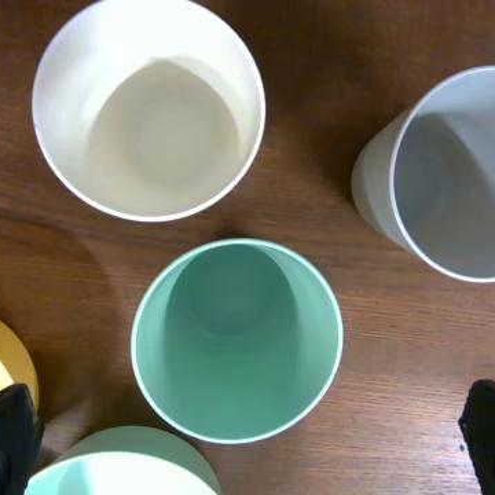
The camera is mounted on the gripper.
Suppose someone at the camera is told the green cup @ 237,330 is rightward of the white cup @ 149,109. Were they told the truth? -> yes
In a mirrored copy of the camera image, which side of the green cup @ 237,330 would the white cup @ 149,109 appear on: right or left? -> right
